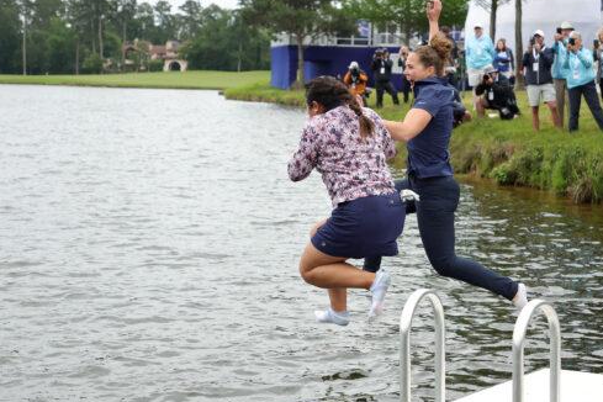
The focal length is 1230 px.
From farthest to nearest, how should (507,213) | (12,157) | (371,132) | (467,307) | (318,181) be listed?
(12,157) → (318,181) → (507,213) → (467,307) → (371,132)

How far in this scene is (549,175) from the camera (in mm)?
22019

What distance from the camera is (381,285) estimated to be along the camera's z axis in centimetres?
888

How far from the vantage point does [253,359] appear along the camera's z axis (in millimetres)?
10231

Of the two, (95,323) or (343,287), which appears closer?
(343,287)

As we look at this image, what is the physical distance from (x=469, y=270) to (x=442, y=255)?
26 centimetres

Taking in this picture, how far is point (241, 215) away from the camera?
20355 millimetres

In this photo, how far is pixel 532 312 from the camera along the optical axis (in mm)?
6349

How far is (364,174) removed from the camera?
8.59 meters

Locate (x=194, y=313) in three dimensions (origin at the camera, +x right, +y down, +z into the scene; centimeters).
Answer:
(-105, 111, 1206)

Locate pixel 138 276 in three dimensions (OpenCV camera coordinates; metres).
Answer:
(-1.88, 0.88, 14.19)

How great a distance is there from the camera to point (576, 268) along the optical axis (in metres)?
14.5

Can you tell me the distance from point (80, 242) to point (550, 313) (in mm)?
11313

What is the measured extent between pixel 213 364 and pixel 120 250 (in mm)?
6382

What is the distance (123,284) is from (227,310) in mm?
1916

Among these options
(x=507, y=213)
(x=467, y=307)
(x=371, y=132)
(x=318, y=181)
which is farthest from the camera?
(x=318, y=181)

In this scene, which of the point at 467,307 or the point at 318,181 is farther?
the point at 318,181

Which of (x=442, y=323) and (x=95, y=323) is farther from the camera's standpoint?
(x=95, y=323)

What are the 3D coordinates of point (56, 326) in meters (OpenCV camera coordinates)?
(-2.30, 1.17, 11.50)

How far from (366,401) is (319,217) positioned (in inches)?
447

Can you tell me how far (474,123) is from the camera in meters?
27.1

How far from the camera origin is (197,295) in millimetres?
13042

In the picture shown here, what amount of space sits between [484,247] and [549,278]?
96.5 inches
